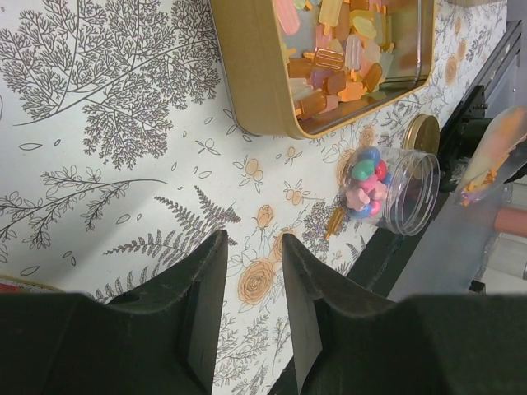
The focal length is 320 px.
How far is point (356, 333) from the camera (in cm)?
4.6
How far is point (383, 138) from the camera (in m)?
0.361
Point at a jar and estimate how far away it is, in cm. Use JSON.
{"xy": [389, 191], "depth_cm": 30.7}
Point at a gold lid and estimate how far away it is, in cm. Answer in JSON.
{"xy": [422, 137], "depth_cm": 40.3}
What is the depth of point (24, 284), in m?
0.161
